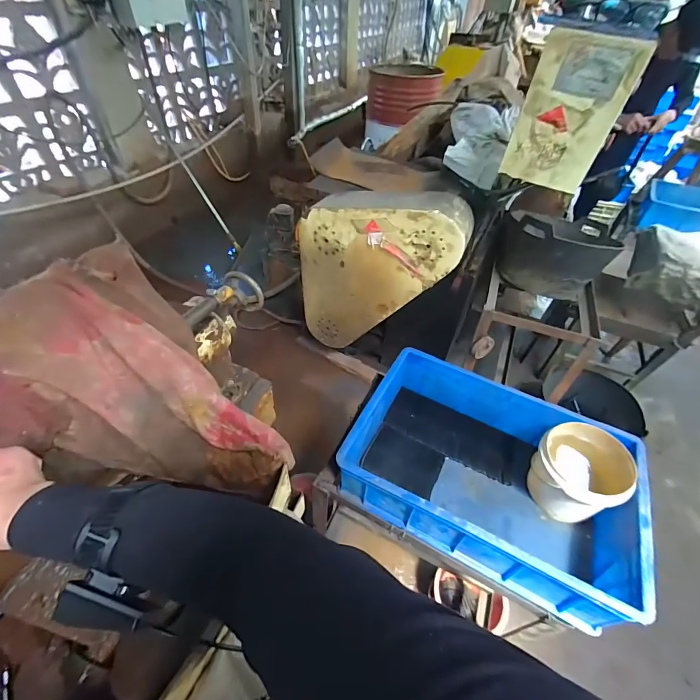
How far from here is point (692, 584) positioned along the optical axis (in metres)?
1.274

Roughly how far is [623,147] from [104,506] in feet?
8.408

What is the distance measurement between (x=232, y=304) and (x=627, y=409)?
5.300 feet

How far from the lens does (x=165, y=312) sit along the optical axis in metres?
0.577

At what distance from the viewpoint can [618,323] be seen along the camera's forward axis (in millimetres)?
1587

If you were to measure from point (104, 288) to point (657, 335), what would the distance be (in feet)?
6.253

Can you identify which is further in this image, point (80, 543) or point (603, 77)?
point (603, 77)

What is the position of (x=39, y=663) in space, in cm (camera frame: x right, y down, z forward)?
(-45.1, 45.5, 51.5)

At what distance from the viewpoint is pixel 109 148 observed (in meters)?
2.153

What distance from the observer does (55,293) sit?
47.0cm

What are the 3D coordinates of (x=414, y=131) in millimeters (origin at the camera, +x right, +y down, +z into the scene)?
(283, -960, 1556)

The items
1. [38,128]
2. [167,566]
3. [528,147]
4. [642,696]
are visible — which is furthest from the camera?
[38,128]

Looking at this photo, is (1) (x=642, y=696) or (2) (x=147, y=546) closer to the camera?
(2) (x=147, y=546)

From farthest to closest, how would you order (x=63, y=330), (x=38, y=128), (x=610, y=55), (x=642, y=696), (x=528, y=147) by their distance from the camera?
1. (x=38, y=128)
2. (x=642, y=696)
3. (x=528, y=147)
4. (x=610, y=55)
5. (x=63, y=330)

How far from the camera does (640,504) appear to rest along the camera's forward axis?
62.2 centimetres

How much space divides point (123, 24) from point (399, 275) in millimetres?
2193

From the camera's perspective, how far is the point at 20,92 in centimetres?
174.5

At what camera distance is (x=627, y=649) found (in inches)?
40.77

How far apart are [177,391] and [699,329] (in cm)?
174.4

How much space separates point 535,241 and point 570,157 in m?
0.375

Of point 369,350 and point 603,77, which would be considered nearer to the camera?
point 603,77

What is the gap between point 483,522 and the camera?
0.723 meters

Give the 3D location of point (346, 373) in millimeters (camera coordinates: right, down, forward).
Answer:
(-19, 116, 1731)
